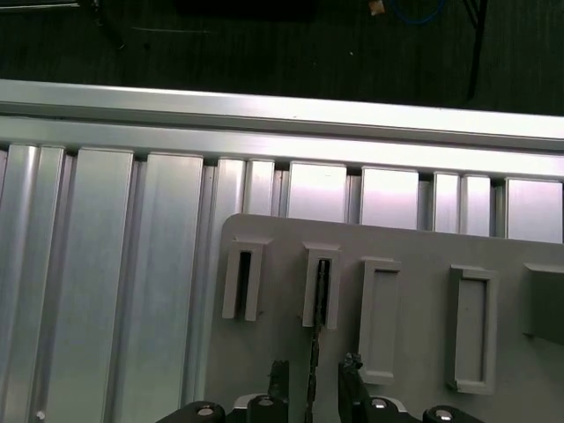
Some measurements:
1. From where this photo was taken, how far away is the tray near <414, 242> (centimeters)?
18.1
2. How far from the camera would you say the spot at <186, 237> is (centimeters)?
18.6
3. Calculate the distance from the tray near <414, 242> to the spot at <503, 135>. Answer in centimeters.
7.9
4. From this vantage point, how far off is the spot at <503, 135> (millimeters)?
190
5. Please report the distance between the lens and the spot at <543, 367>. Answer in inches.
7.0
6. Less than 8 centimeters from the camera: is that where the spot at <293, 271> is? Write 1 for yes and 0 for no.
0
